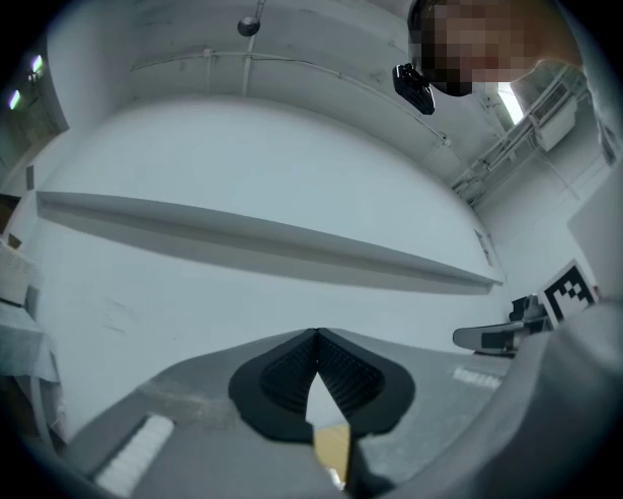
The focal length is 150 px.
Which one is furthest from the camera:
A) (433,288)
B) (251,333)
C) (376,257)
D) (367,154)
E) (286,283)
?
(367,154)

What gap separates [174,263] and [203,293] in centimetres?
18.0

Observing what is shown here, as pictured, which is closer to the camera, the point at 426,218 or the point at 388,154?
the point at 426,218

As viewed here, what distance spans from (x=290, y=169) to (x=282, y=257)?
1.403ft

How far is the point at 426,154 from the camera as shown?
150.0cm

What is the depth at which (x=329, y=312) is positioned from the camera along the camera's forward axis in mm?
606

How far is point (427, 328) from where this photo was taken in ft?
2.368

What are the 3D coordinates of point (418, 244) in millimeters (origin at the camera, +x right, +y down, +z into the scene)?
(606, -25, 762)

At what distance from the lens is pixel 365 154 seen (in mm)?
1085

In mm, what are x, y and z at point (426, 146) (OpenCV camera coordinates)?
(1425, -1267, 1403)

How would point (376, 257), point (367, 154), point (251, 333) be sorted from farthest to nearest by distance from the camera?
point (367, 154), point (376, 257), point (251, 333)

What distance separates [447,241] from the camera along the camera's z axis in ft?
3.035

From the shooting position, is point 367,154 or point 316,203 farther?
point 367,154

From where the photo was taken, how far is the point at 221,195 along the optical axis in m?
0.511

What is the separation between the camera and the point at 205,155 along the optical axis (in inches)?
22.87

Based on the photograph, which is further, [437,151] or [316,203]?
[437,151]

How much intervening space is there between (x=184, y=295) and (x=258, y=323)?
0.296m

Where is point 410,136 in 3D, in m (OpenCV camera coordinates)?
(1.163, -1.322, 1.356)

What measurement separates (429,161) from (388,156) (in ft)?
2.764

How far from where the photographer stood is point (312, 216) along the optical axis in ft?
1.963

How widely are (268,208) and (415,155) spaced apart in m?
2.087

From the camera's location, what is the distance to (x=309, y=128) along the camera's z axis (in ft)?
3.353

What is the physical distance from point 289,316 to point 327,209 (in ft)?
1.528
